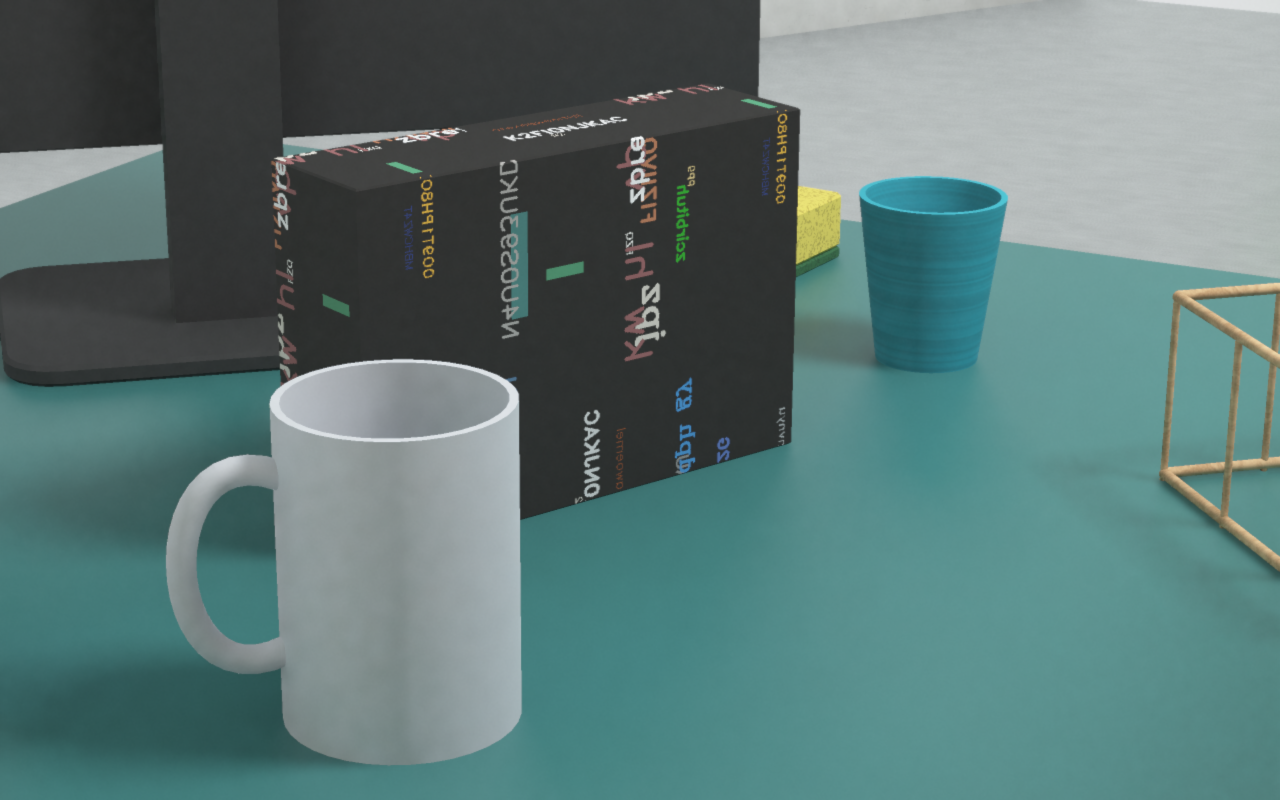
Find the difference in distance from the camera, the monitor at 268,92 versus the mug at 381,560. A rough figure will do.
approx. 0.4 m
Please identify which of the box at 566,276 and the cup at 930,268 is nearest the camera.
the box
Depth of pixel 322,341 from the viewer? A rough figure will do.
approx. 1.0 m
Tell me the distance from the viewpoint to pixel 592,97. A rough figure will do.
approx. 1.3 m
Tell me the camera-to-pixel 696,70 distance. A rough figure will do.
approx. 1.3 m
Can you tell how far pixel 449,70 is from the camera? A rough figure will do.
approx. 1.3 m
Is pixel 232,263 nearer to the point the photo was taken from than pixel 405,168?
no
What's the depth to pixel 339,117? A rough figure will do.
approx. 1.3 m
